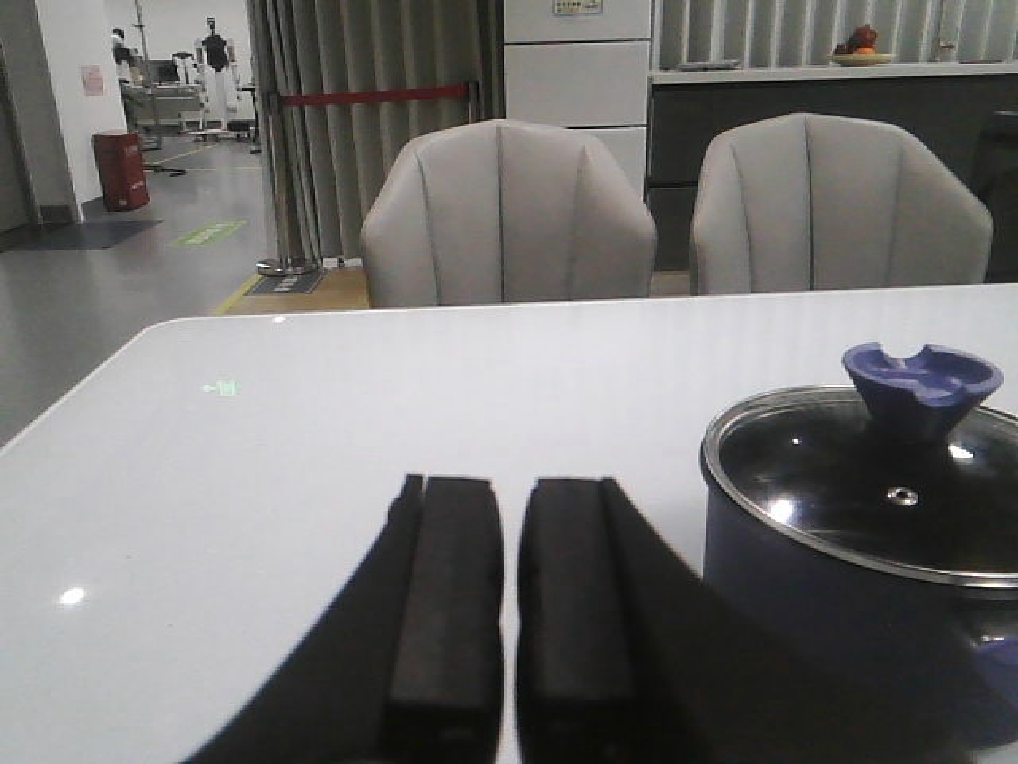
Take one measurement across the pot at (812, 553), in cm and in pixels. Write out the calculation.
Real size ≈ 13.9 cm
Opposite edges: (859, 346), (859, 680)
Size in pixels = 680 - 346 = 334 px
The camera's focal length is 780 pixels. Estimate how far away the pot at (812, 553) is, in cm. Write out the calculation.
Depth = focal length × real size / size in pixels = 780 × 13.9 / 334 = 32.5 cm
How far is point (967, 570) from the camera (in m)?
0.281
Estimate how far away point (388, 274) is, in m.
1.197
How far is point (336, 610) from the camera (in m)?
0.083
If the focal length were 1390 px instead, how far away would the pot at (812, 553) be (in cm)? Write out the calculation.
Depth = focal length × real size / size in pixels = 1390 × 13.9 / 334 = 57.8 cm
